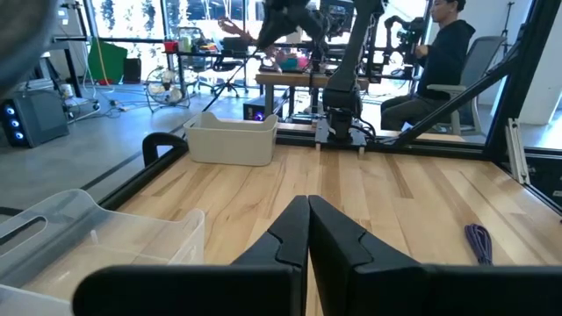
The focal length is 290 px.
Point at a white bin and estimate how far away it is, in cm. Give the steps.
Location: (229, 143)
Endpoints: (187, 137), (274, 140)
Apparent size = √((274 - 187)² + (140 - 137)²) = 87 px
True size ≈ 18.4 cm
Distance = focal length · true size / apparent size = 290 · 18.4 / 87 = 61.3 cm
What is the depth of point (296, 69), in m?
2.01
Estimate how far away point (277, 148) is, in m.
0.72
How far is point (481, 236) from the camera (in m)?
0.41
